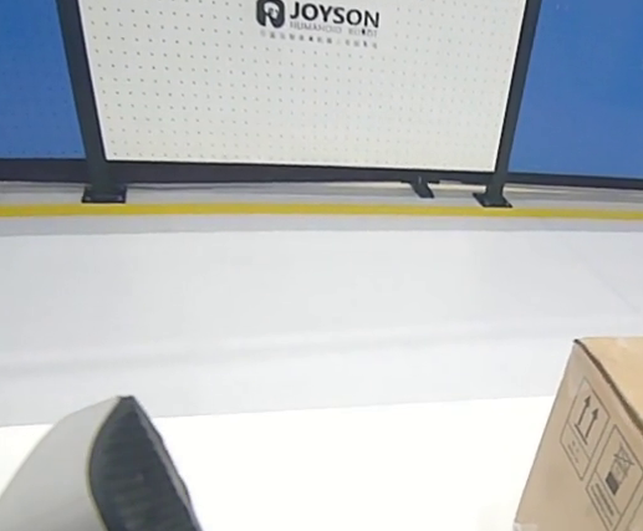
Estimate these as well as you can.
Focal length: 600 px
The point at column 615, row 360 appears at a camera distance of 0.28 metres.
The 3D distance between the point at column 167, row 294 and the point at column 402, row 478 comes to 1.49 metres.
Given the point at column 167, row 294 and the point at column 110, row 118, the farther one from the lens is the point at column 110, row 118.
